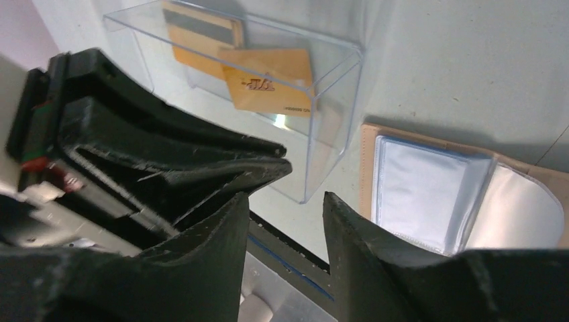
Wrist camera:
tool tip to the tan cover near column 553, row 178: 6 in
